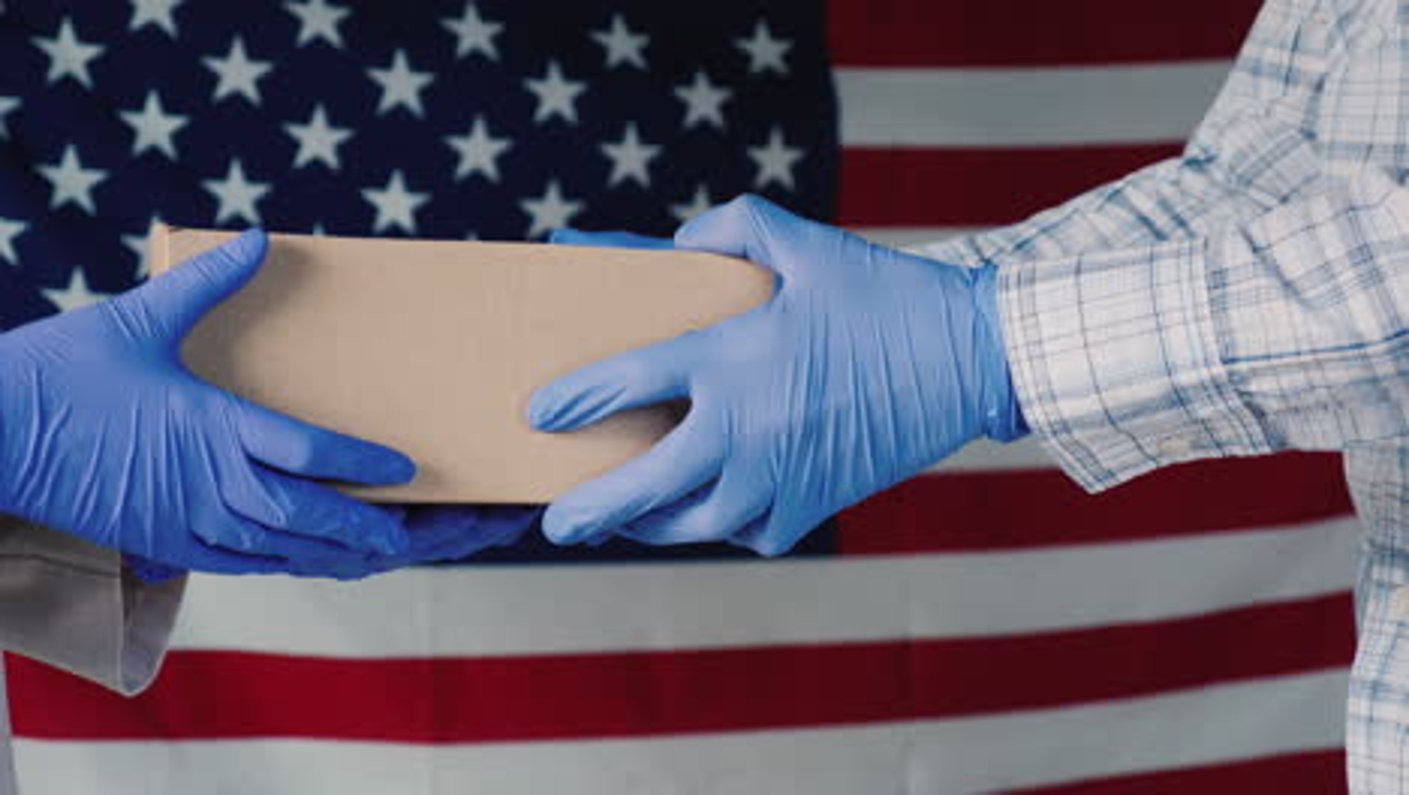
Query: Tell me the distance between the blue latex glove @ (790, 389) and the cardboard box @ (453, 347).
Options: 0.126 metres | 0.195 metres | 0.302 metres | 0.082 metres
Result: 0.126 metres
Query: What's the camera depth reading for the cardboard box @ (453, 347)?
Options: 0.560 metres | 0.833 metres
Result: 0.833 metres
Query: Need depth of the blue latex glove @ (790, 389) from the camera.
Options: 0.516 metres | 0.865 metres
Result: 0.865 metres
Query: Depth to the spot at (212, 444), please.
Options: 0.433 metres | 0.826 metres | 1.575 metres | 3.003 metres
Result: 0.826 metres
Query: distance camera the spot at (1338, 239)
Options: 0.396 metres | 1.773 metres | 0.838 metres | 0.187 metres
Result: 0.838 metres
